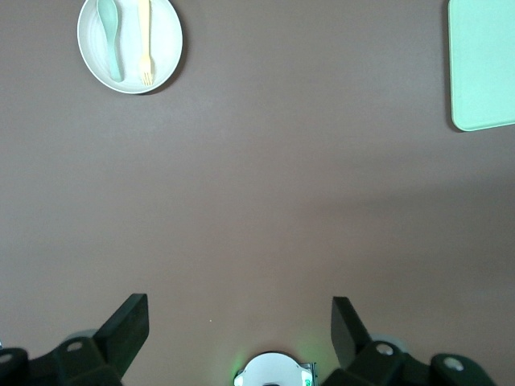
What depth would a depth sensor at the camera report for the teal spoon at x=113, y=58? 0.602 m
